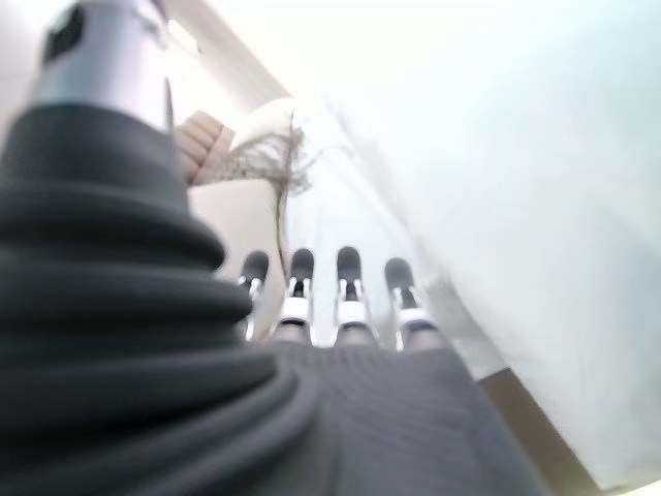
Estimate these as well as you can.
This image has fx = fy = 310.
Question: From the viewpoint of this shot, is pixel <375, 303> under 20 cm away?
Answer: nope

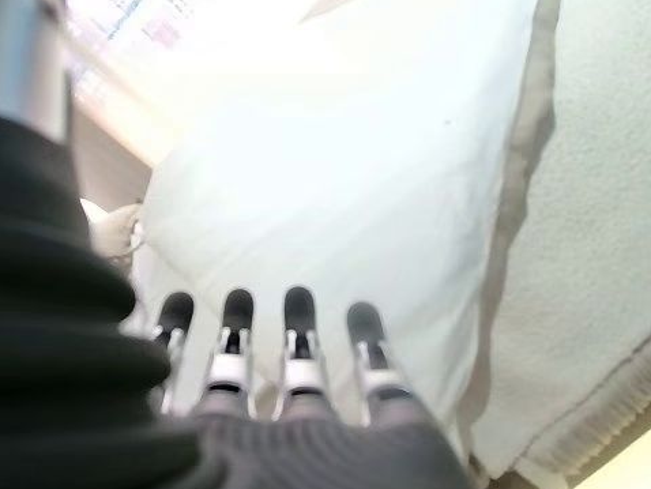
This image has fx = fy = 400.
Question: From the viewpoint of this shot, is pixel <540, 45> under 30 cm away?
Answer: nope

